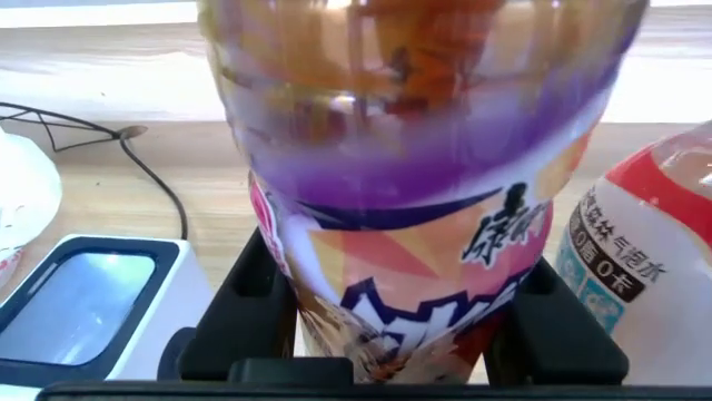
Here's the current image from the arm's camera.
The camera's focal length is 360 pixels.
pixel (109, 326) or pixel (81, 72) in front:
pixel (109, 326)
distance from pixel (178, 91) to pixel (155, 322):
43.2 centimeters
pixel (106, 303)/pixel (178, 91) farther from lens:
pixel (178, 91)
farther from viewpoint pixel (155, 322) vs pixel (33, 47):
pixel (33, 47)
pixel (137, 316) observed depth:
18.4 centimeters
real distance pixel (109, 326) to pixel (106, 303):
2.1 centimeters
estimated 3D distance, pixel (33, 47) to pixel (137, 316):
53.9 centimeters
